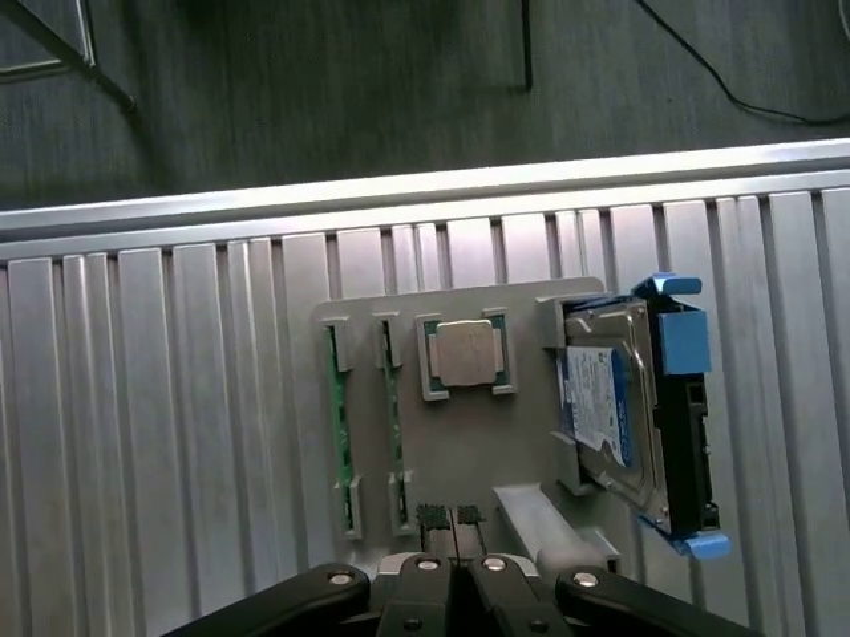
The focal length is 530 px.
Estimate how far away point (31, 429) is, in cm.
36.9
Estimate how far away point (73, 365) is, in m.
0.37
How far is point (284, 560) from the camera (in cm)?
36.7
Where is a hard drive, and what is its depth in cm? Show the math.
Pixel: (632, 364)
Opposite edges: (629, 295), (643, 518)
Size in pixels = sqrt((643 - 629)^2 + (518 - 295)^2) = 223 px
Actual size ≈ 10.4 cm
Distance from the camera = focal length * actual size / size in pixels = 530 * 10.4 / 223 = 24.7 cm
